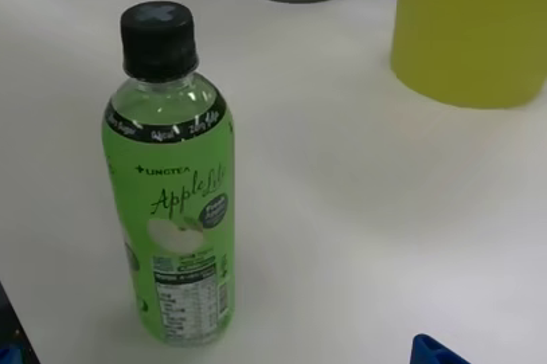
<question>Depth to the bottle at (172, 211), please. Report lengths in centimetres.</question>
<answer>24.7 centimetres.</answer>
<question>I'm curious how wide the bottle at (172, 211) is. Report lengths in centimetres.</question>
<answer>6.0 centimetres.</answer>
